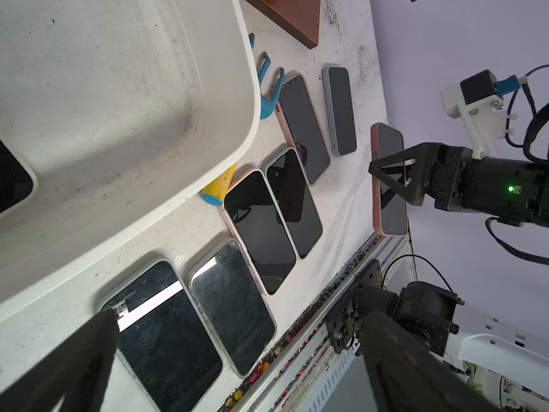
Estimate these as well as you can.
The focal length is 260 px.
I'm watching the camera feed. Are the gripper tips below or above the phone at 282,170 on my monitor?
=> below
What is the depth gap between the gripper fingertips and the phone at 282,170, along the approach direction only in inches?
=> 10.6 inches
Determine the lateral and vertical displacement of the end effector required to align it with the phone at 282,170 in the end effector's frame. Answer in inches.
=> 2.3 inches right, 2.4 inches down
